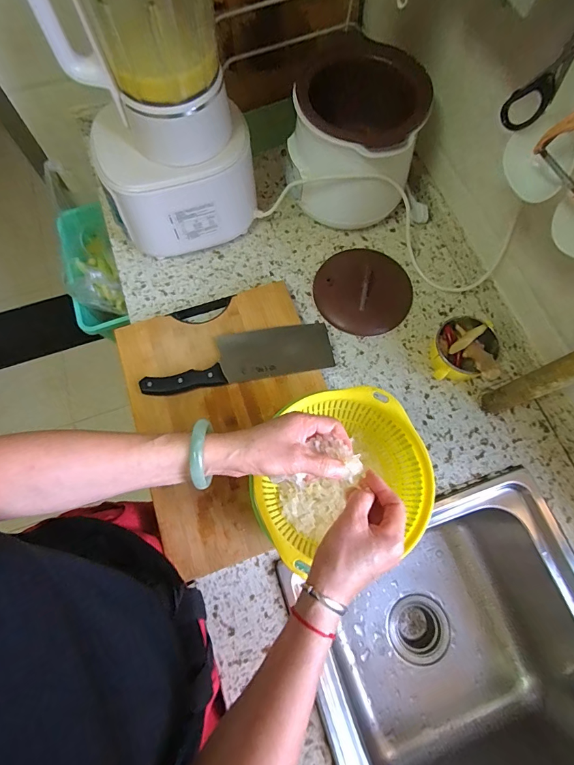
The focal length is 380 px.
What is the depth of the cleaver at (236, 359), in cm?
60.4
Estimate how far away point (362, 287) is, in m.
0.635
